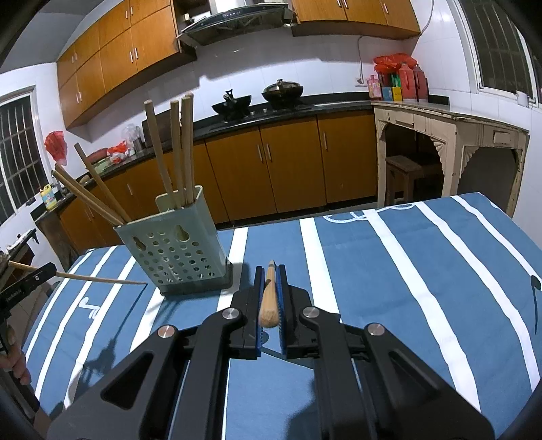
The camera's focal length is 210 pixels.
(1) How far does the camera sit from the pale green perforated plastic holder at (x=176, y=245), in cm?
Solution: 24.9 centimeters.
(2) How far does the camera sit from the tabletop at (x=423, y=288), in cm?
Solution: 21.5 centimeters.
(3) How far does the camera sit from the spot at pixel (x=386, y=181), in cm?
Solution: 130.3 centimeters.
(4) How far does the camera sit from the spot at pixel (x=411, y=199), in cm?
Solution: 100.5 centimeters.
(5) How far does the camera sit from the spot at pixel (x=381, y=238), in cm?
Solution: 32.1 centimeters.
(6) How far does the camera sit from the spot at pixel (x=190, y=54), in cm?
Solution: 126.9 centimeters.
